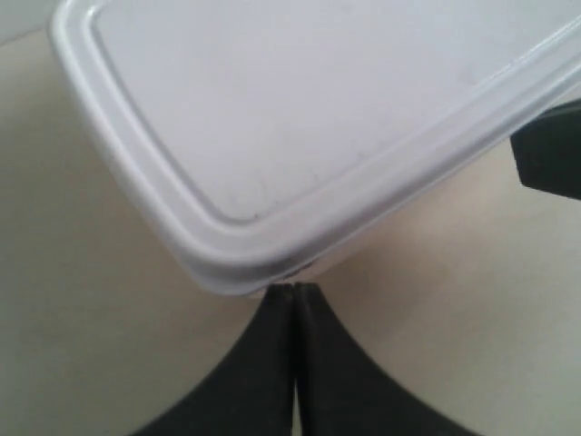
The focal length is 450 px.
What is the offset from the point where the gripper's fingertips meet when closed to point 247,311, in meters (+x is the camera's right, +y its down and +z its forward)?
(-0.018, 0.013, 0.058)

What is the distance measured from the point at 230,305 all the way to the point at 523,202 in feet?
0.433

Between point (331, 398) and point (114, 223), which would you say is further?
point (114, 223)

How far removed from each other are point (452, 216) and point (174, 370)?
0.422ft

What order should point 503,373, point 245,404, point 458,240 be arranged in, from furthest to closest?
point 458,240 > point 503,373 > point 245,404

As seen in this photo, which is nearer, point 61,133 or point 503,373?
point 503,373

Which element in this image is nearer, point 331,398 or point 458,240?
point 331,398

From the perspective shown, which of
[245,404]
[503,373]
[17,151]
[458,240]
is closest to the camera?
[245,404]

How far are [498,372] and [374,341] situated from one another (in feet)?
0.151

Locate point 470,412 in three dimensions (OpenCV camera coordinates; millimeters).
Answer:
(65, 77, 162)

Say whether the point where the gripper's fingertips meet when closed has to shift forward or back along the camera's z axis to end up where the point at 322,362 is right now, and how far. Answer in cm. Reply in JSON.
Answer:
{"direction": "back", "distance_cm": 4.1}

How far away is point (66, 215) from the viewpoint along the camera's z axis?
0.196 metres

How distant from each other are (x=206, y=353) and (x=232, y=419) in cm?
11.7

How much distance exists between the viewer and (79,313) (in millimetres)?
179

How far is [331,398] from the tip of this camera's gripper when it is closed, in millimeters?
52

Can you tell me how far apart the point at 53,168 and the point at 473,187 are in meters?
0.189

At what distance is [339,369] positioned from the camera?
7.6cm

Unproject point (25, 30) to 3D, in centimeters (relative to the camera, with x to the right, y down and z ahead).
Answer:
(-13.9, -8.8, 23.8)

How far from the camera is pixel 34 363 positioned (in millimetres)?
172

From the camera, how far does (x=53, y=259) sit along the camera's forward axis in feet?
0.618

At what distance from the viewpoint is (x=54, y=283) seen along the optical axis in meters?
0.184

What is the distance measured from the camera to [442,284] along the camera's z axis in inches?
7.11

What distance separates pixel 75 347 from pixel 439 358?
0.456 ft

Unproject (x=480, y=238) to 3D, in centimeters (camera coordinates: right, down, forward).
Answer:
(8.0, 1.7, 18.8)

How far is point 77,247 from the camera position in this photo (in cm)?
19.0

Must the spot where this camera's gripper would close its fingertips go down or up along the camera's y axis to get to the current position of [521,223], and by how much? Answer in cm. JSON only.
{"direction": "up", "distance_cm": 2.1}

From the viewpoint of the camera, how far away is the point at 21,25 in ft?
0.773
